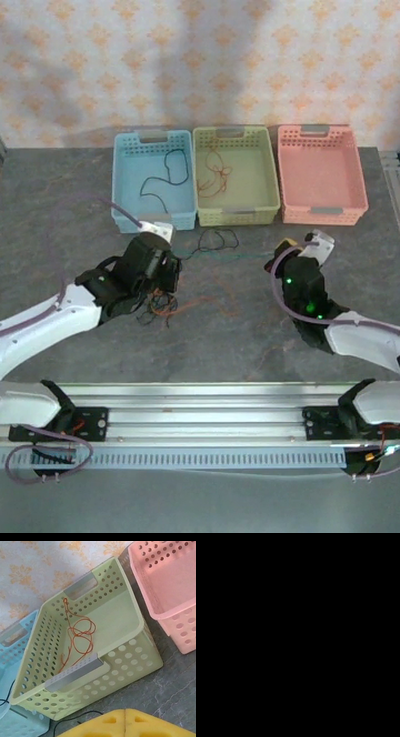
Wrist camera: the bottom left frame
Prompt: How far from the camera would you say the surface at 115,557 is?
(a) 44 cm
(b) 21 cm
Response: (a) 44 cm

Prompt: Please tell me the depth of the surface at 112,641 as seen from the camera.
(a) 10 cm
(b) 39 cm
(c) 19 cm
(d) 77 cm
Response: (b) 39 cm

Prompt: Compare the depth of the surface at 75,615 and the surface at 93,641. Which is farther?
(a) the surface at 93,641
(b) the surface at 75,615
Response: (b) the surface at 75,615

Prompt: Can you measure the surface at 112,641 to the surface at 100,589?
(a) 16 cm
(b) 56 cm
(c) 30 cm
(d) 9 cm
Response: (a) 16 cm

Prompt: depth check: the surface at 100,589 beyond the surface at 41,674?
(a) No
(b) Yes
Response: (b) Yes

Prompt: how far away is the surface at 93,641 from the surface at 41,674
(a) 12 cm
(b) 8 cm
(c) 6 cm
(d) 17 cm
Response: (a) 12 cm

Prompt: Give me the depth of the surface at 153,570.
(a) 29 cm
(b) 18 cm
(c) 46 cm
(d) 11 cm
Response: (c) 46 cm

